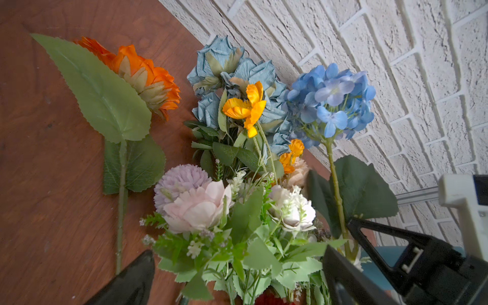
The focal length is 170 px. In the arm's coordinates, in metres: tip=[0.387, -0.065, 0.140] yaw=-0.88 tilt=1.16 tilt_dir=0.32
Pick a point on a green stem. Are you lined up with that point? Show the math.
Green stem: pixel (122, 151)
Where the gripper would land if lowered straight down: (202, 261)
Gap right in the picture ≈ -0.065 m
Gap up in the picture ≈ 0.089 m
Picture right, in the arm's axes = (cos(yaw), sin(yaw)) = (cos(-0.88), sin(-0.88)) = (0.637, -0.771)
Picture up, in the arm's axes = (-sin(yaw), cos(yaw)) = (0.771, 0.637)
Move = gap right × picture right + gap up × picture up = -0.065 × (0.637, -0.771) + 0.089 × (0.771, 0.637) = (0.027, 0.107) m
Goal = tip + move = (0.387, -0.065) + (0.027, 0.107) = (0.414, 0.042) m
Distance to move = √(0.027² + 0.107²) = 0.110 m
Lined up (within 0.02 m)? 0.110 ≥ 0.02, so no
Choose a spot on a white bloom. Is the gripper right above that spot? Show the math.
White bloom: pixel (295, 211)
Where the gripper would land if lowered straight down: (202, 261)
Gap right in the picture ≈ 0.079 m
Gap up in the picture ≈ 0.041 m
Picture right, in the arm's axes = (cos(yaw), sin(yaw)) = (cos(-0.88), sin(-0.88)) = (0.637, -0.771)
Picture up, in the arm's axes = (-sin(yaw), cos(yaw)) = (0.771, 0.637)
Move = gap right × picture right + gap up × picture up = 0.079 × (0.637, -0.771) + 0.041 × (0.771, 0.637) = (0.082, -0.035) m
Goal = tip + move = (0.387, -0.065) + (0.082, -0.035) = (0.469, -0.100) m
Distance to move = √(0.082² + (-0.035)²) = 0.089 m
Lined up (within 0.02 m)? 0.089 ≥ 0.02, so no
